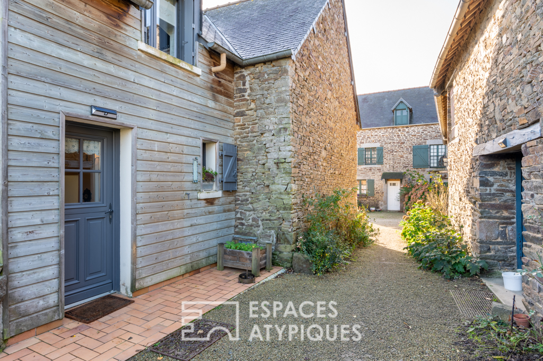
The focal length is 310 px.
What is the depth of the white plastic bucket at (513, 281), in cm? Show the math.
Opposite edges: (503, 281), (522, 281)
Real size ≈ 27.0 cm
Size in pixels = 522 − 503 = 19 px
Depth = focal length × real size ÷ size in pixels = 310 × 27.0 ÷ 19 = 440.5 cm
